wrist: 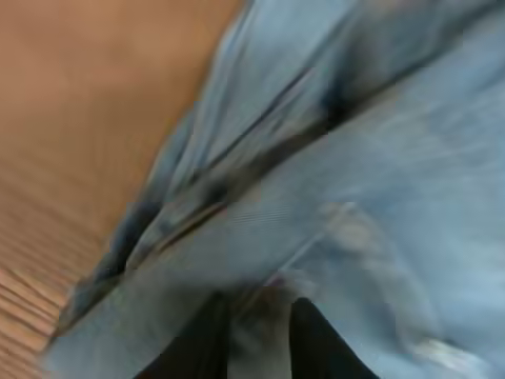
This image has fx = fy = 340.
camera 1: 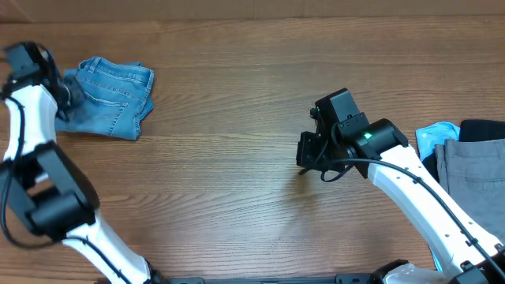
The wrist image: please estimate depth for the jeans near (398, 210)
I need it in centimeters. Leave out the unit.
17.7

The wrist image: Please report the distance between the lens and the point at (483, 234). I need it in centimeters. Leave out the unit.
17.9

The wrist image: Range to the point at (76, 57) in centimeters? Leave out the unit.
18.6

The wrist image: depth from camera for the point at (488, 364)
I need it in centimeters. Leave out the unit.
17.5

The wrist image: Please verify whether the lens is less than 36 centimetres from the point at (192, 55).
yes

